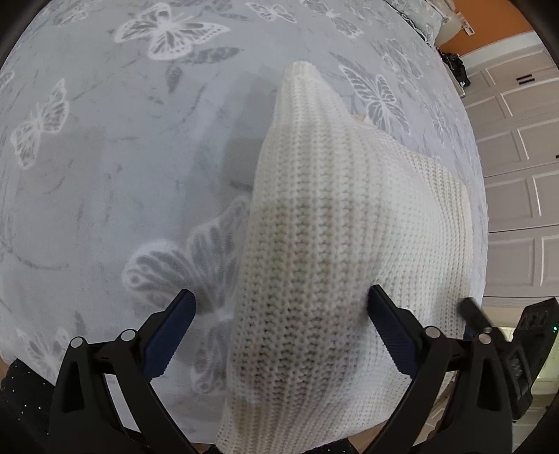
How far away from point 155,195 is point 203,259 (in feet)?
0.161

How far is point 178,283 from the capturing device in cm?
11.5

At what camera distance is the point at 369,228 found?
0.098 meters

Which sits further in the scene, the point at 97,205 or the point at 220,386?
the point at 220,386

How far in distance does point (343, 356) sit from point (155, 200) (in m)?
0.135

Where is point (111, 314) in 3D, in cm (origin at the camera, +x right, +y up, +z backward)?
(-10.1, -5.2, -9.3)

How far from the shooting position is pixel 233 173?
0.135 metres

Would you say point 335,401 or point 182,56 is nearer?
point 335,401

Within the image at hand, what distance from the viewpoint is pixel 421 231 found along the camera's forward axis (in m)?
0.125

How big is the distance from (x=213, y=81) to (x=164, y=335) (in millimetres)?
169

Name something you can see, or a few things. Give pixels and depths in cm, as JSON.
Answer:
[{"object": "grey butterfly-print bedspread", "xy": [122, 168], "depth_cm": 10.4}, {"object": "white knitted garment", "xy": [325, 251], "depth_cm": 9.3}]

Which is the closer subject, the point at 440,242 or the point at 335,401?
the point at 335,401

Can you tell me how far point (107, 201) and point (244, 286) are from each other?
0.318ft

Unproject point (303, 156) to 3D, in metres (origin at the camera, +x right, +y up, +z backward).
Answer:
(0.012, 0.034, -0.100)

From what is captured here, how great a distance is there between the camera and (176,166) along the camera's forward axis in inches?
4.70

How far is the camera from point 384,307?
0.086 meters

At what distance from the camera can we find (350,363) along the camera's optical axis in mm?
92

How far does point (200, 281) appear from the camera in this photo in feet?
0.396
